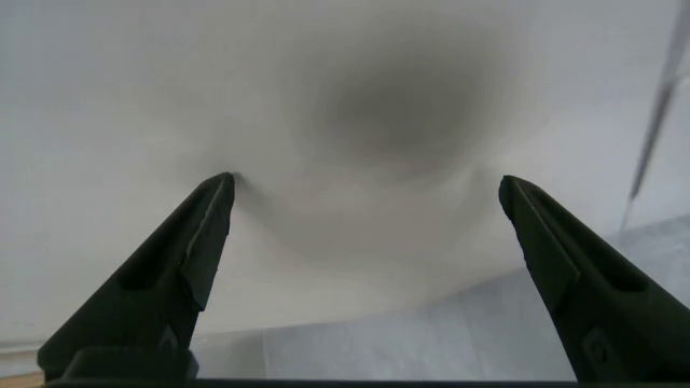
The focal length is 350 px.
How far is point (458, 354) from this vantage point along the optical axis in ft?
2.208

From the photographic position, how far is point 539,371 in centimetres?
59.8
